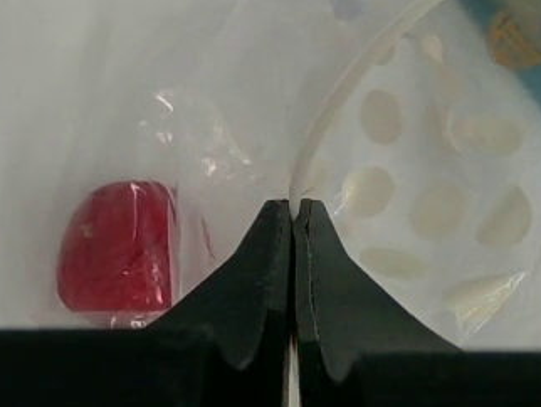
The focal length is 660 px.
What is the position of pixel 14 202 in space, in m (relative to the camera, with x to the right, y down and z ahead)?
(-0.116, -0.001, 0.301)

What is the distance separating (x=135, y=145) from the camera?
332mm

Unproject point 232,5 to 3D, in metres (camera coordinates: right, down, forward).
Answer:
(-0.022, -0.114, 0.371)

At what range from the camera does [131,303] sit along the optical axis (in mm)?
271

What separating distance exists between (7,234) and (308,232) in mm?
214

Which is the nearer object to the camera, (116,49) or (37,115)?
(37,115)

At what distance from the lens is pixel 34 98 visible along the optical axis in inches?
12.20

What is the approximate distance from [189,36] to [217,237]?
0.365 ft

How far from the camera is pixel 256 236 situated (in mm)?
121

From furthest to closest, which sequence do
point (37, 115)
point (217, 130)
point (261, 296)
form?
point (217, 130) > point (37, 115) > point (261, 296)

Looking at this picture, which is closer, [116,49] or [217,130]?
[116,49]

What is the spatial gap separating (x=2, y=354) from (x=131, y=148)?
11.95 inches

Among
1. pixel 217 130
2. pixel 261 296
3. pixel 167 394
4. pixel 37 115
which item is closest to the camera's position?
pixel 167 394

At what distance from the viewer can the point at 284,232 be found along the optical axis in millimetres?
123

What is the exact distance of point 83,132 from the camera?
1.049 feet

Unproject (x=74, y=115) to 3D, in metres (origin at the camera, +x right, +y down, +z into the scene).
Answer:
(-0.095, -0.043, 0.319)

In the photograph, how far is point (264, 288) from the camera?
9.6 centimetres

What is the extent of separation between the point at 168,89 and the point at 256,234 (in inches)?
9.38

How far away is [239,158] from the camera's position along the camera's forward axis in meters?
0.356

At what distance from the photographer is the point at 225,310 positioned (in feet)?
0.289

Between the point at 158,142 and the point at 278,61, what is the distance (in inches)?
3.42

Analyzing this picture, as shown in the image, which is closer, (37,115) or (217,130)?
(37,115)

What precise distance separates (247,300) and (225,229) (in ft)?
0.838
